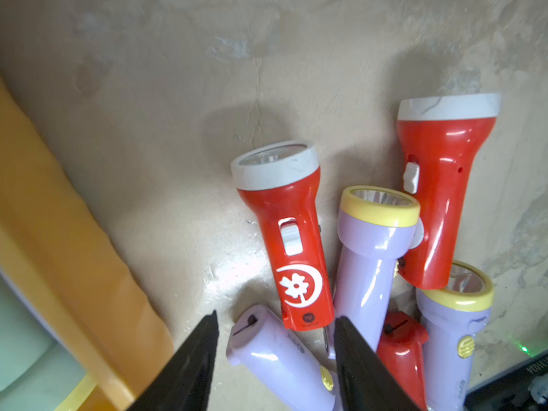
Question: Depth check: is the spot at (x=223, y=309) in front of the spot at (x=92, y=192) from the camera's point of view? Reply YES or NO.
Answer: NO

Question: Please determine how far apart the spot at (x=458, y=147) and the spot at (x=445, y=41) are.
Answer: About 6.8 centimeters

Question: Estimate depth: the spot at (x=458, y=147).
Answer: About 12.8 centimeters

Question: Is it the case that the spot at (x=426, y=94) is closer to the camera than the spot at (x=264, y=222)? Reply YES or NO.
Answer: NO

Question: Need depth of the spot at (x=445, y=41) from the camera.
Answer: About 14.2 centimeters

